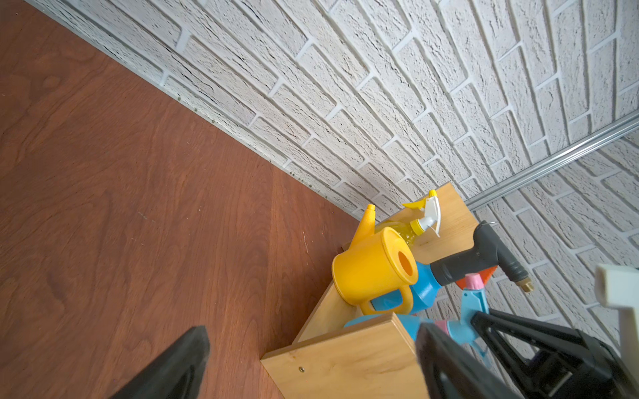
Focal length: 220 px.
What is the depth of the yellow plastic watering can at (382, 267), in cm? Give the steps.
Actual size ≈ 13.5 cm
Edge pixels: (358, 305), (402, 238)
Size in pixels = √((402 - 358)² + (305 - 238)²) = 80 px
Distance = focal length × actual size / size in pixels = 220 × 13.5 / 80 = 37.1 cm
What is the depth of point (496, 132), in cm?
60.2
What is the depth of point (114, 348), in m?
0.231
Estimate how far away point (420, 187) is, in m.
0.744
